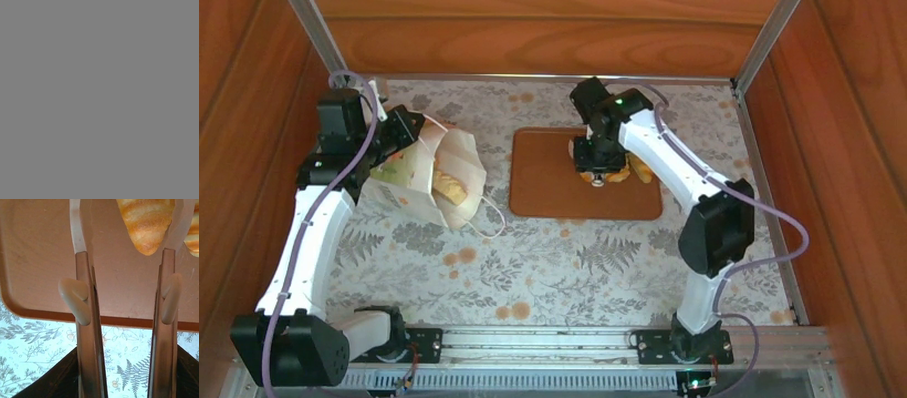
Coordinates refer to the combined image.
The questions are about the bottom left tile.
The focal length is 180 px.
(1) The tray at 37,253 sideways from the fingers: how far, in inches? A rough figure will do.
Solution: left by 5 inches
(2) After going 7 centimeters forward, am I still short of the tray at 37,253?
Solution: yes
